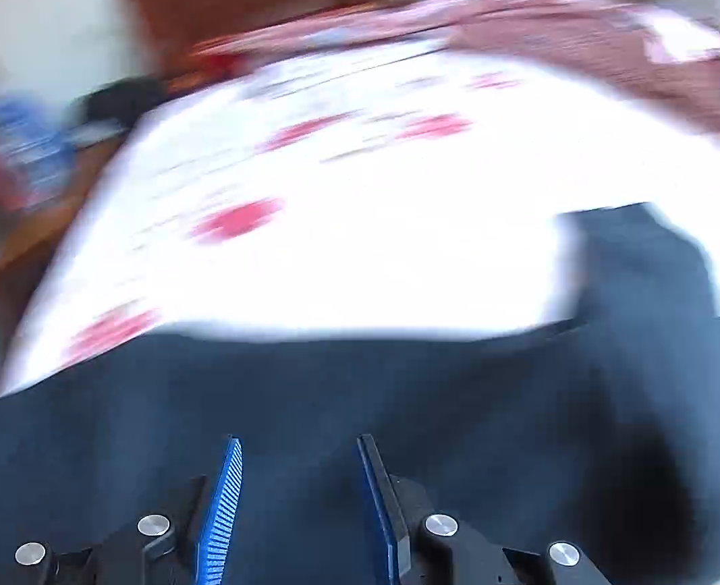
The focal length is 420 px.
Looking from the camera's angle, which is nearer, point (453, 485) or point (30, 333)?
point (453, 485)

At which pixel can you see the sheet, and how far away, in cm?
(399, 232), 37.4 cm

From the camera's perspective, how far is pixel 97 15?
132.5 centimetres

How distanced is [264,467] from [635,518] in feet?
0.67

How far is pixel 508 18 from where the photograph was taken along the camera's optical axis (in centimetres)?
79.1

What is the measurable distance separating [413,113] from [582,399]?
510mm

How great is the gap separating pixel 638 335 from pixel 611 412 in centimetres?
6.8

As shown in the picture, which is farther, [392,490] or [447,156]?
[447,156]

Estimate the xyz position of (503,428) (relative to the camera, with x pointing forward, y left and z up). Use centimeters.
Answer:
(20.8, -7.9, -7.0)

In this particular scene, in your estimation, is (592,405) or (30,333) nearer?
(592,405)

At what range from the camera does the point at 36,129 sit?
95.9 cm

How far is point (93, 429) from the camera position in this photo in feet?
0.78

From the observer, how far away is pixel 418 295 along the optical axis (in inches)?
12.30

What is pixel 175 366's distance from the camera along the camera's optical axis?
0.27m

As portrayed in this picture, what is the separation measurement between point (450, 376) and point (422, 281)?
0.10 meters

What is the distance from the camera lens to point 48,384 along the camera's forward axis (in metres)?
0.28

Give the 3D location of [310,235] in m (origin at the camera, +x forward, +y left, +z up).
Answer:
(0.402, 0.047, 0.056)

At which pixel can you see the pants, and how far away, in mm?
[433, 407], 226 mm

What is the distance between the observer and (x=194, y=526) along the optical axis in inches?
2.76

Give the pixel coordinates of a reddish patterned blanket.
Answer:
(703, 63)
